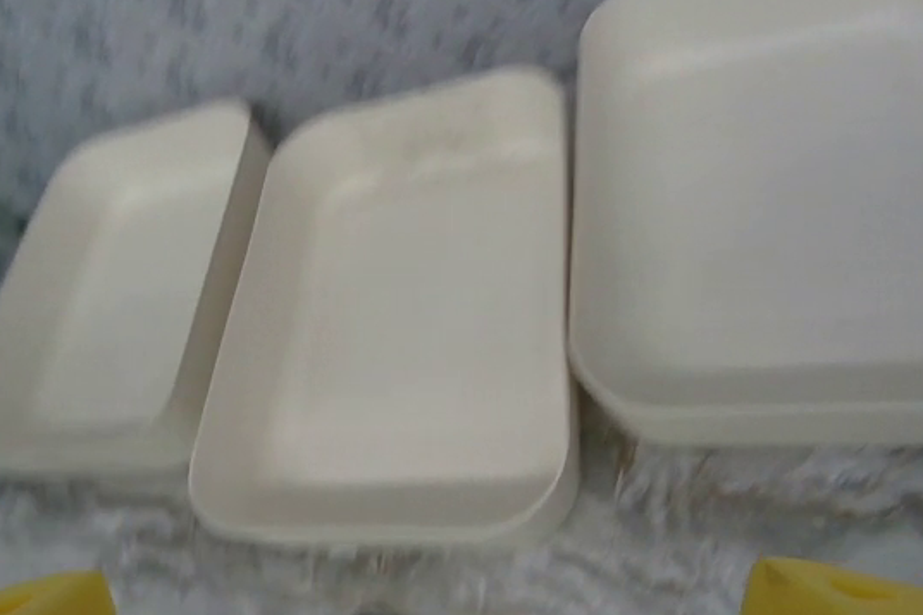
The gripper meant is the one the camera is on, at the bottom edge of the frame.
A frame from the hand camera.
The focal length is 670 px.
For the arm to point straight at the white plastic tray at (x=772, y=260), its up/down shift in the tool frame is 0.068 m down.
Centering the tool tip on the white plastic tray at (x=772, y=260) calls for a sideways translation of 0.234 m to the right.
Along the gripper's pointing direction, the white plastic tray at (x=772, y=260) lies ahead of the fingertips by 0.355 m.
